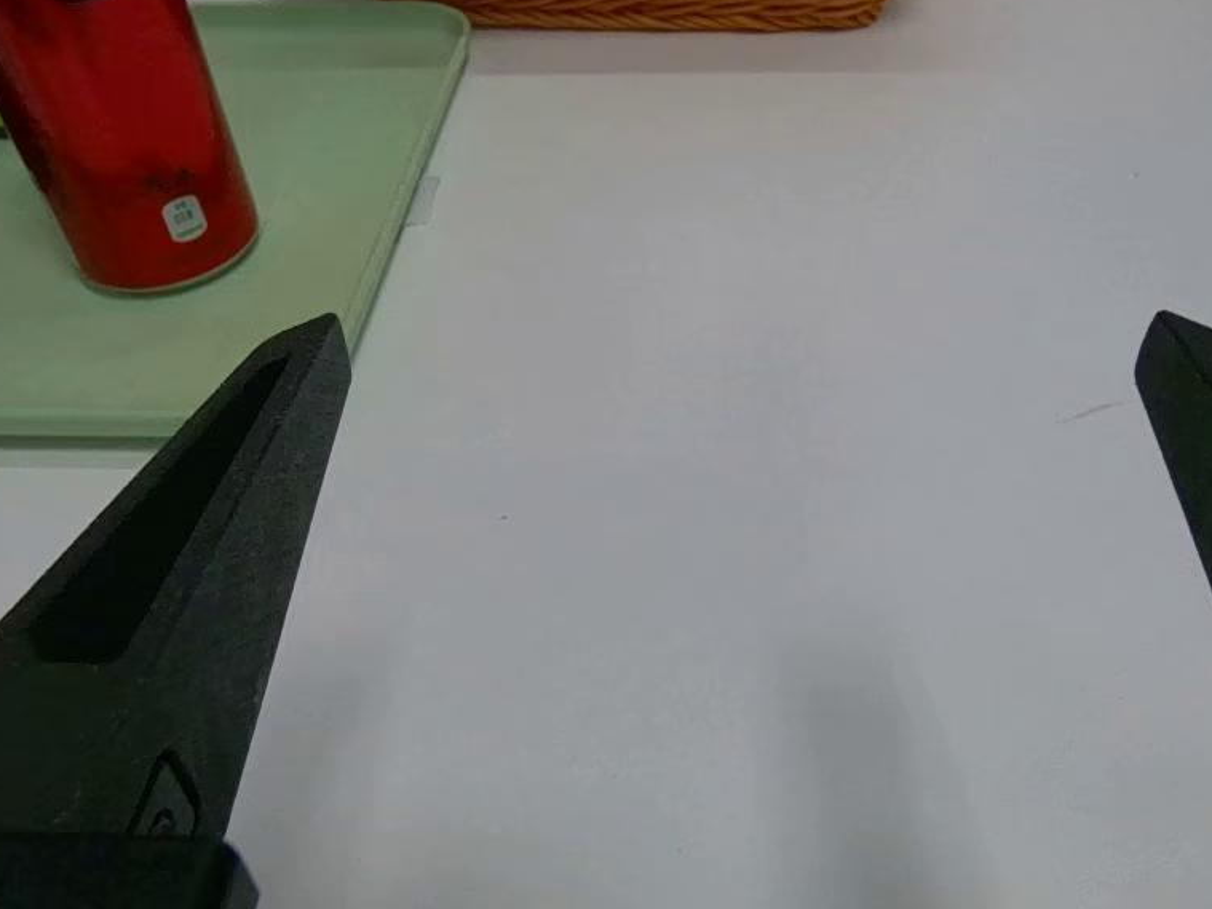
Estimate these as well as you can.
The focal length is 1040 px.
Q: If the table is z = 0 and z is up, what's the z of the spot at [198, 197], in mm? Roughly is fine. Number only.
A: 29
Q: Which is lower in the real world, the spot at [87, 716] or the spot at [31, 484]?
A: spot at [31, 484]
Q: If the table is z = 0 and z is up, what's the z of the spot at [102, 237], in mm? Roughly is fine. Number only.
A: 24
